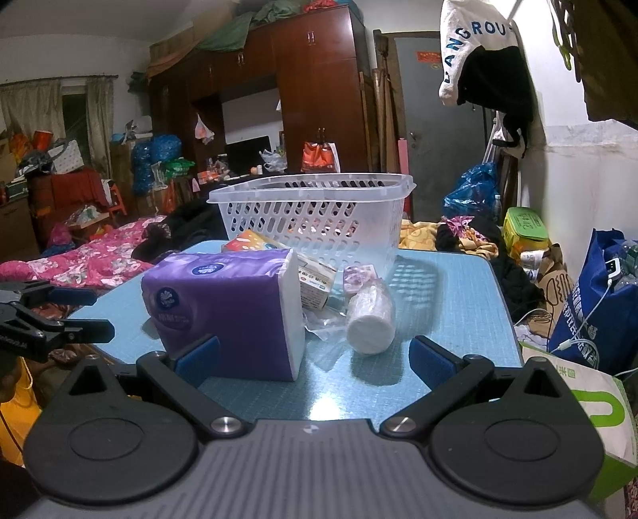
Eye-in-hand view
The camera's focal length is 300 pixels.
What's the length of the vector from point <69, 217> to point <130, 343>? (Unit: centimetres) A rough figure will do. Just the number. 298
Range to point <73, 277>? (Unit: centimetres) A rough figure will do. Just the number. 107
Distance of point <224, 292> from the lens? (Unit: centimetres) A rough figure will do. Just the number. 20
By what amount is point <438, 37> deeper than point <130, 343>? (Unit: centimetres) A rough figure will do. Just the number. 177
